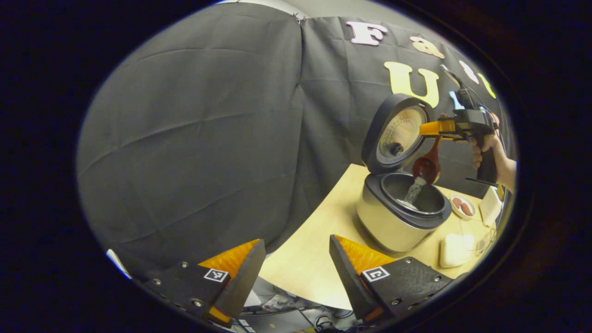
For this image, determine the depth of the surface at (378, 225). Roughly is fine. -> 31cm.
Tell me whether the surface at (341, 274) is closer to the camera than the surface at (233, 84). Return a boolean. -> True
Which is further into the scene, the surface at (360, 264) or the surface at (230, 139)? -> The surface at (230, 139).
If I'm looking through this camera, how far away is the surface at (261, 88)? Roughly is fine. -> 63cm.
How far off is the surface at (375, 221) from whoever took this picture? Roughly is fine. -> 32cm.
